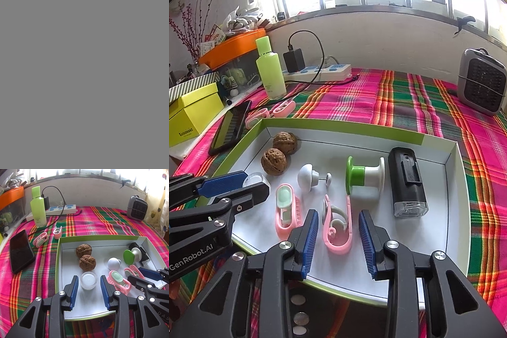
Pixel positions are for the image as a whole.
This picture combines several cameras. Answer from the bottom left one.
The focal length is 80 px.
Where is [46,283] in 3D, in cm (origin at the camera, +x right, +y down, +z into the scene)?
(-7.1, 5.4, 12.9)

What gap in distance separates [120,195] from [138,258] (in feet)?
1.802

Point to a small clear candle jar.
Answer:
(89, 281)

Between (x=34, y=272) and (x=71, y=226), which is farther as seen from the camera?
(x=71, y=226)

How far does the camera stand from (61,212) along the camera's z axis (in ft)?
0.964

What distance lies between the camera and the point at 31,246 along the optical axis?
0.599 feet

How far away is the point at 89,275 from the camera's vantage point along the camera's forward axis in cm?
12.4

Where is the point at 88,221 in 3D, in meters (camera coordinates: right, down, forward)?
(0.014, -0.122, 0.283)

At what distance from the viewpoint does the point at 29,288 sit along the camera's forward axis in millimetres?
120

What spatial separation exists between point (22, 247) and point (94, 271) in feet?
0.650

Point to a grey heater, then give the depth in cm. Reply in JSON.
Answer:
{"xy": [137, 208], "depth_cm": 29.5}

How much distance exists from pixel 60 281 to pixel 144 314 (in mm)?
122

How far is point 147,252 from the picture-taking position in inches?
7.36

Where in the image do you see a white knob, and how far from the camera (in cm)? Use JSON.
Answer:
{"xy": [113, 264], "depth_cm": 13.8}

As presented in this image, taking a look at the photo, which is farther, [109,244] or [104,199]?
[104,199]

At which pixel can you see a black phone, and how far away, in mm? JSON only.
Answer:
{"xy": [20, 251], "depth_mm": 164}

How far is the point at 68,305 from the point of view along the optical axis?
0.064 metres

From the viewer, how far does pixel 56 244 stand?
191 millimetres

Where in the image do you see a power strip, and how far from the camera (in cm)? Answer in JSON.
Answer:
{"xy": [60, 209], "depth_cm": 30.9}

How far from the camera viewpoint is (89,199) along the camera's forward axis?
1.487ft

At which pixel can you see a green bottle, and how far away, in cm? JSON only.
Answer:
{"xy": [38, 208], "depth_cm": 20.3}

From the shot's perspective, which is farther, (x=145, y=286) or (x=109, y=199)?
(x=109, y=199)

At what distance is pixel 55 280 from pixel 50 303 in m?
0.040
